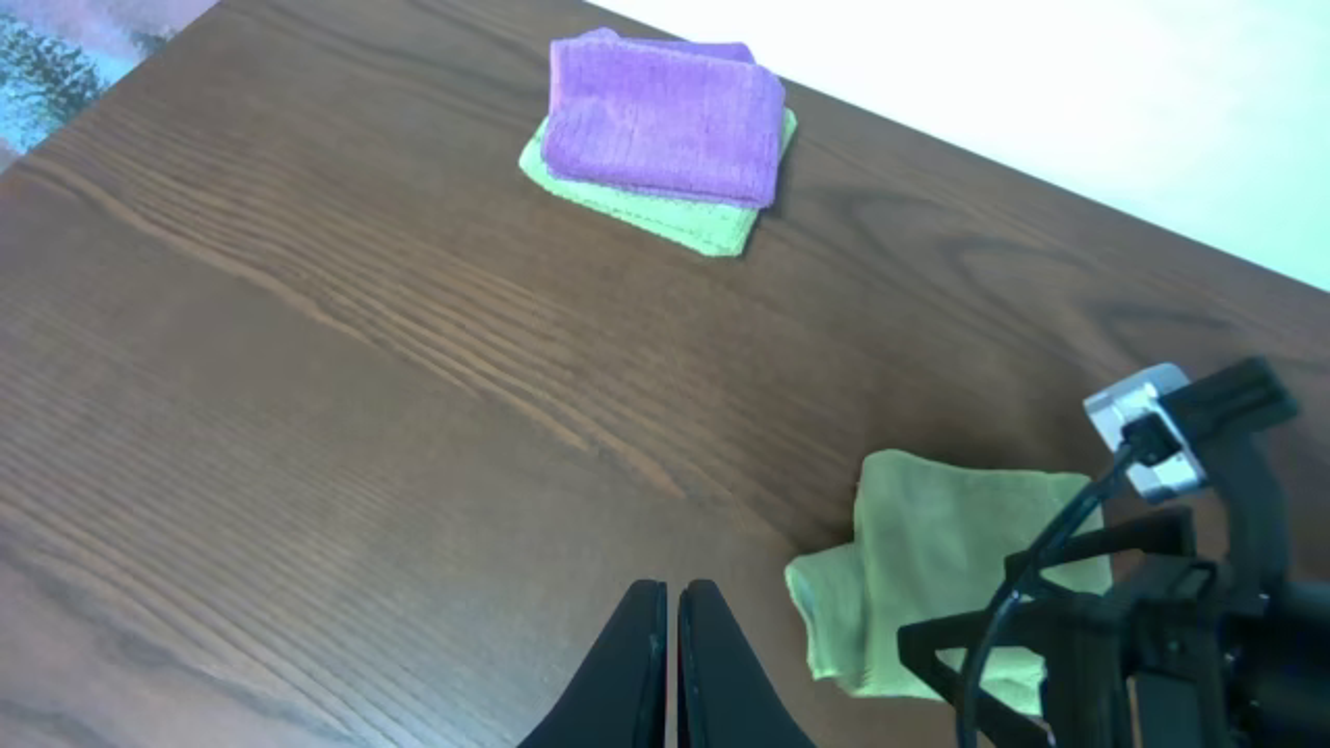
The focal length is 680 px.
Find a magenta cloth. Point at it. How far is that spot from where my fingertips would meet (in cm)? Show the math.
Where the fingertips would meet: pixel (663, 613), depth ≈ 9.5 cm
Magenta cloth: pixel (668, 111), depth ≈ 44.3 cm
Ahead = object depth − fingertip depth = 44.3 − 9.5 = 34.8 cm
Right of the fingertips ≈ 0.0 cm
Down from the fingertips ≈ -20.7 cm
Total distance = √(ahead² + right² + down²) = √(34.8² + 0.0² + (-20.7)²) = 40.5 cm
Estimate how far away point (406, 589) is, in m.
0.359
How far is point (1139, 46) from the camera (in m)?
0.453
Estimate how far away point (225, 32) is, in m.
0.529
